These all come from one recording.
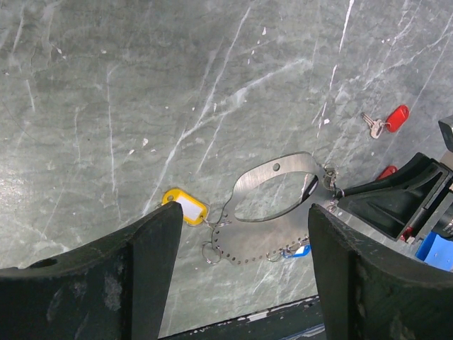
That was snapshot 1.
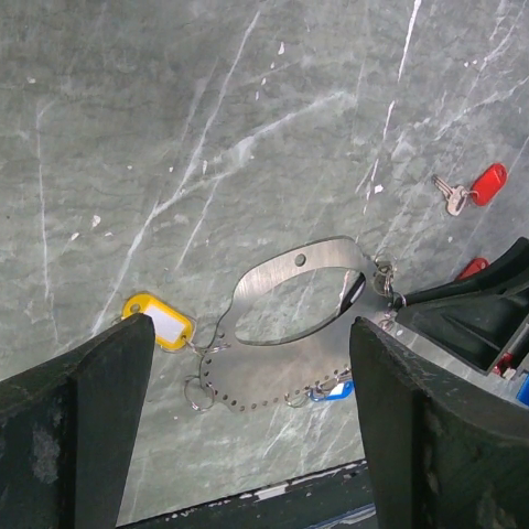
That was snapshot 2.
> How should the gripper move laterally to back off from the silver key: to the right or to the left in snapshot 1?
left
